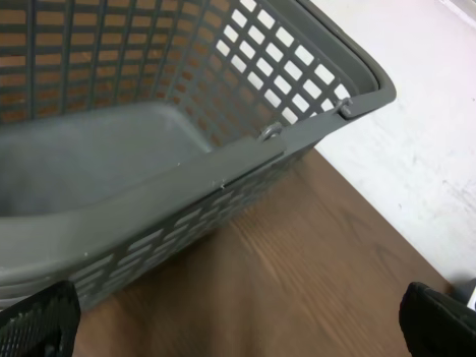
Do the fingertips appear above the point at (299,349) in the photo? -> yes
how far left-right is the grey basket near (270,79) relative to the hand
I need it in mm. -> 36 mm right
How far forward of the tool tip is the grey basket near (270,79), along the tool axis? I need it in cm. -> 36.8 cm
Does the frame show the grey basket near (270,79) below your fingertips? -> no
